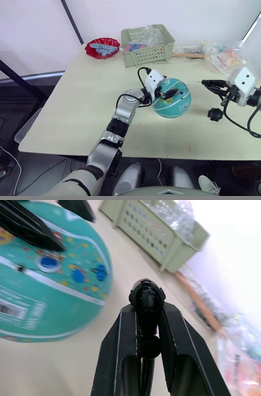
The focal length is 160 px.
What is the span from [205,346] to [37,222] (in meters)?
0.16

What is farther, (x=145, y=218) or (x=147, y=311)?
(x=145, y=218)

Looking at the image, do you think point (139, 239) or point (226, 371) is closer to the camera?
point (226, 371)

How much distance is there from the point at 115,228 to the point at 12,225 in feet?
1.25

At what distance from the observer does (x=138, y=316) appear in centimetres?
8.0

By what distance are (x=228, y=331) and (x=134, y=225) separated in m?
0.40

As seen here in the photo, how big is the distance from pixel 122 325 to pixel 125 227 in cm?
45.1

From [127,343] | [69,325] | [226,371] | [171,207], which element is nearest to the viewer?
[127,343]

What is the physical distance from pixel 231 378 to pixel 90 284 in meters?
0.39

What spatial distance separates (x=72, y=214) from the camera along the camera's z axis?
179mm

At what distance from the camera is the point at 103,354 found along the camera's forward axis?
0.06 meters

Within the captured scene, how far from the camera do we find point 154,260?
1.611 ft

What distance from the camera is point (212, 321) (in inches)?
18.01

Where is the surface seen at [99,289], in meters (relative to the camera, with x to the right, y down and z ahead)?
(-0.035, -0.008, 0.179)

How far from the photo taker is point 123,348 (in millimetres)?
61

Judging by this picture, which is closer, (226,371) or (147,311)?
(147,311)

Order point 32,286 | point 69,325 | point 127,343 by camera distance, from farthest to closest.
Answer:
point 69,325 → point 32,286 → point 127,343

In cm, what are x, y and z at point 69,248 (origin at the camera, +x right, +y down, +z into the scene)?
(-6.2, -4.8, 15.9)

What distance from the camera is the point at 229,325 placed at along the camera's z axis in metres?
0.46

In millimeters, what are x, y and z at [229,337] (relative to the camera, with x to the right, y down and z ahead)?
(265, 111, 423)

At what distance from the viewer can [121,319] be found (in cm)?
7.5

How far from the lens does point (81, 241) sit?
0.17 m

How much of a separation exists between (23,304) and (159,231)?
1.292 ft
